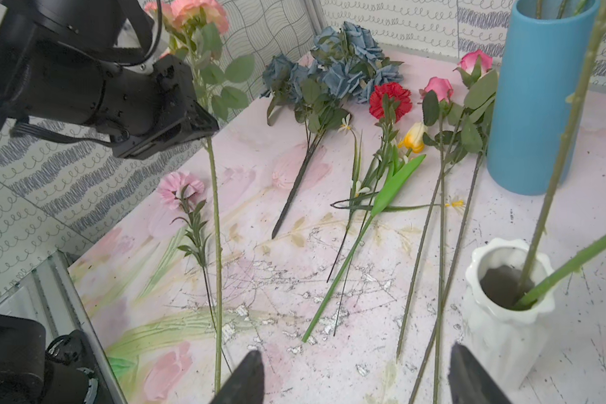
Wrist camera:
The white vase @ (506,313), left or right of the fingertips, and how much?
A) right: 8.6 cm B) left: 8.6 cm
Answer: A)
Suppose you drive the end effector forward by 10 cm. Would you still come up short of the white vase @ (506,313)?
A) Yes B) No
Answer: B)
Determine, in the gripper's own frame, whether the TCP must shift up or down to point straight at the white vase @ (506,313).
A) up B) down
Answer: B)
